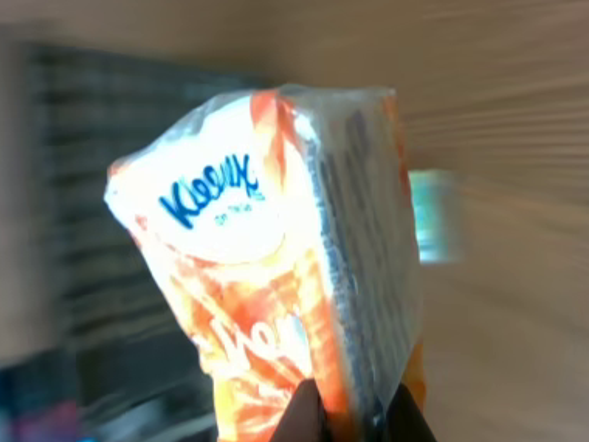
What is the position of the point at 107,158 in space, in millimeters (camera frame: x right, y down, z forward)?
(-172, -58, 503)

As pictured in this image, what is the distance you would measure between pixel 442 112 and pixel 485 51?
6.1cm

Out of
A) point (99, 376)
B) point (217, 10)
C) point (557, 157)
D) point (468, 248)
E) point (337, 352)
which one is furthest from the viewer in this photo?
point (217, 10)

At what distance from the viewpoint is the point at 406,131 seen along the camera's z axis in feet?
1.422

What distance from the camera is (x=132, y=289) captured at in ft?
1.765

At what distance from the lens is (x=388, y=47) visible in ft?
1.461

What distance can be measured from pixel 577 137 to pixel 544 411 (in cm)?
19.1

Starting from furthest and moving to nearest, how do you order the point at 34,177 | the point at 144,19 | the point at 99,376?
the point at 144,19
the point at 99,376
the point at 34,177

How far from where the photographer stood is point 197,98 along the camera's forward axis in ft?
1.764

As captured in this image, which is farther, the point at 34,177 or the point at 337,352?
the point at 34,177

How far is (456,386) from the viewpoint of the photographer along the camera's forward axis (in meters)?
0.409

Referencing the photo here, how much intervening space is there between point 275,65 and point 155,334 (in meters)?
0.352

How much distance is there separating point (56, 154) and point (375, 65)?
11.66 inches

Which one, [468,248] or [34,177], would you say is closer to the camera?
[468,248]

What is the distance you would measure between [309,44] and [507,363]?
1.306ft

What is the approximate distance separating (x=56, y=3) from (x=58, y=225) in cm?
49.6

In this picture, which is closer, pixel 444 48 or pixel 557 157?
pixel 557 157

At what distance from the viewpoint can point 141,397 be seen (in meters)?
0.554

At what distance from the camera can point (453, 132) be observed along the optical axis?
384 millimetres

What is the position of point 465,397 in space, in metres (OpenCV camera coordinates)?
(0.142, 0.147, 0.401)

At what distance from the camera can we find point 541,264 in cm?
32.2

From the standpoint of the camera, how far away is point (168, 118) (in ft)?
1.726

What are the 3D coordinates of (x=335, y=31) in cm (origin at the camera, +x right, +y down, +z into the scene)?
(4.3, -19.5, 51.8)
